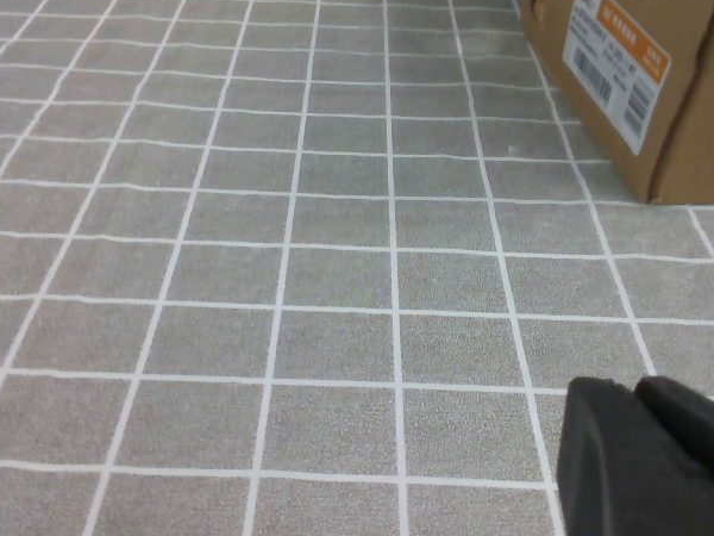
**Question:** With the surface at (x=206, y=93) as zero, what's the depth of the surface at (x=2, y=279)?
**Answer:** -11.8 centimetres

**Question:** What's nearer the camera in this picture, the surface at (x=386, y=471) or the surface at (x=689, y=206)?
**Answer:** The surface at (x=386, y=471)

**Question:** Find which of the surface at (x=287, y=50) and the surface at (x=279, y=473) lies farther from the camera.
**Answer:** The surface at (x=287, y=50)

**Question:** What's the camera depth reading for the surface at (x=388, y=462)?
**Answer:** 24.2 centimetres

